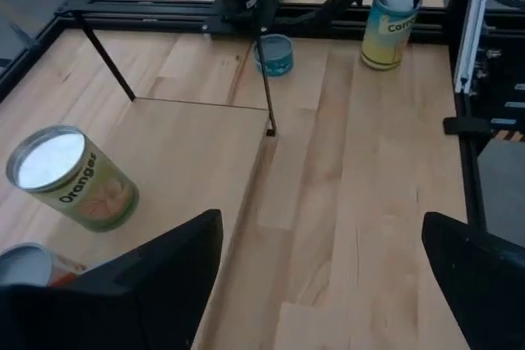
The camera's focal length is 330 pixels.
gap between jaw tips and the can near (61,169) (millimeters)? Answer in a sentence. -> The can near (61,169) is 271 mm away.
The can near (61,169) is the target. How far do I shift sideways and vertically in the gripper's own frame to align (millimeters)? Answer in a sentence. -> It's 215 mm left and 35 mm down.
